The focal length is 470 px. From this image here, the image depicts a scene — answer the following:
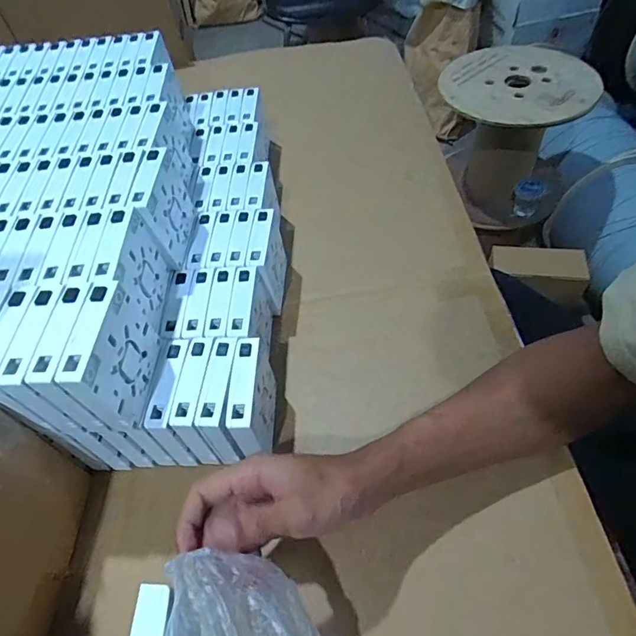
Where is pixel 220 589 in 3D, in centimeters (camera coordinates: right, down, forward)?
(-5.9, 16.4, 28.3)

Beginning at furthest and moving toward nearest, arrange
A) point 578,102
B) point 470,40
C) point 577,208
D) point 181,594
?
1. point 470,40
2. point 577,208
3. point 578,102
4. point 181,594

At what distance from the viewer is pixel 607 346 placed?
0.375 meters

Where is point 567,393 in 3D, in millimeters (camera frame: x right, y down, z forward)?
(201, 61, 375)

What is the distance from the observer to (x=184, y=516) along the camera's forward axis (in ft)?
1.028

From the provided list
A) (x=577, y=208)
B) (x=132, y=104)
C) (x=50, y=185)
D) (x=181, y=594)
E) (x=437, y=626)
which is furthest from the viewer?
(x=577, y=208)

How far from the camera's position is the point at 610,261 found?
1115mm

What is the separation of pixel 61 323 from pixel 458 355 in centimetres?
36.1

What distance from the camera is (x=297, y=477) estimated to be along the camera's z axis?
0.313 m

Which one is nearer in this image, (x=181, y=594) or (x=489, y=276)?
(x=181, y=594)

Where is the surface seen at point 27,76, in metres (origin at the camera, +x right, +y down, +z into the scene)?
(-0.356, -0.296, 0.571)

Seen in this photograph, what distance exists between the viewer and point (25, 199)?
430 millimetres

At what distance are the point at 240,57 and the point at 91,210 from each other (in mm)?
657

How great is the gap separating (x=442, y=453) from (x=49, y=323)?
0.303 meters

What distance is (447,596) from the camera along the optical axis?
35.5 cm

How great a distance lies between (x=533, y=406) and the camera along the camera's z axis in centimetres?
36.9

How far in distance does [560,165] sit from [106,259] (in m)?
1.345

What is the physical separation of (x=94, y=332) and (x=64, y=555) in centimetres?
20.4

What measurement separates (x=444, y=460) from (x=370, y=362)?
155 millimetres

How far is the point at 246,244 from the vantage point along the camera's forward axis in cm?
48.6

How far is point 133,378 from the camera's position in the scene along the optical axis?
0.370 meters

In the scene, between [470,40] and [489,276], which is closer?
[489,276]

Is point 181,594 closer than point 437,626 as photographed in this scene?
Yes
